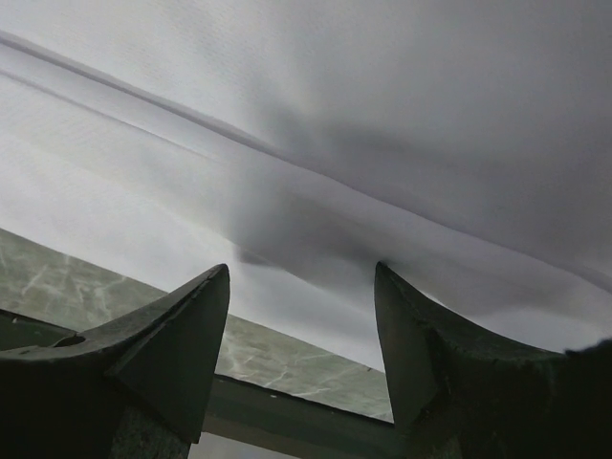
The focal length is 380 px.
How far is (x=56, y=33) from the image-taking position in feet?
0.349

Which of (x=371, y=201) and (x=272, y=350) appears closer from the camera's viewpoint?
(x=371, y=201)

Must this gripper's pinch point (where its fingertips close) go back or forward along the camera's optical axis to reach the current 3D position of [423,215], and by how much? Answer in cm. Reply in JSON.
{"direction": "back", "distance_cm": 2.2}

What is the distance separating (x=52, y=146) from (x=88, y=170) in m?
0.014

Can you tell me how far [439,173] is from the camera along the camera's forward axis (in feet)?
0.376

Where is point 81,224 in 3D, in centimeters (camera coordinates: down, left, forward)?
(-0.2, 10.4, 16.7)

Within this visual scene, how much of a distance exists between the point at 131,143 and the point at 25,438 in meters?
0.101

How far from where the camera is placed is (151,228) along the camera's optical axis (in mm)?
159

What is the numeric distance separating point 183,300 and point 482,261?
0.103 meters

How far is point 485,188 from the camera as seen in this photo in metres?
0.115

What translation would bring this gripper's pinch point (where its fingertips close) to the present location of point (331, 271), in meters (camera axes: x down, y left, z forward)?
(-0.001, -0.013, 0.006)

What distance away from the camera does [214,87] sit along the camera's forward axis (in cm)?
10.9

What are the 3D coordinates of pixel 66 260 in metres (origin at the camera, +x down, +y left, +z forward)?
(0.017, 0.127, 0.191)

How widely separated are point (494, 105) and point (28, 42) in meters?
0.135

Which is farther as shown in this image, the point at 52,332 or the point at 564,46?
the point at 52,332

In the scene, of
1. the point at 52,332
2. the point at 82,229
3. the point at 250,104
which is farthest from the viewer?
the point at 52,332

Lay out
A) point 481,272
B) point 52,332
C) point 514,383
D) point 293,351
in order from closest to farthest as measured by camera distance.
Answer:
point 514,383 → point 481,272 → point 293,351 → point 52,332

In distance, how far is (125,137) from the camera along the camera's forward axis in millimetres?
128

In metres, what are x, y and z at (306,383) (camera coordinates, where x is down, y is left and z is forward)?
(0.099, 0.005, 0.236)

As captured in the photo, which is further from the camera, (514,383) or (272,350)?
(272,350)

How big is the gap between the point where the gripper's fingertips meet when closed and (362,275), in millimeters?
26

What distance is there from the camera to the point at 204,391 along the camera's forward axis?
4.56 inches

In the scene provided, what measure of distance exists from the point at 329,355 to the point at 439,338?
138 mm

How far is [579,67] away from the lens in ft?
0.288

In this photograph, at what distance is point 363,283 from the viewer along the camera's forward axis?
15.6cm

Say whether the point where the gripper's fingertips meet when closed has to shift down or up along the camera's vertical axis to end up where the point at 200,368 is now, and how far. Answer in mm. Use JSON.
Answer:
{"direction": "down", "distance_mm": 24}
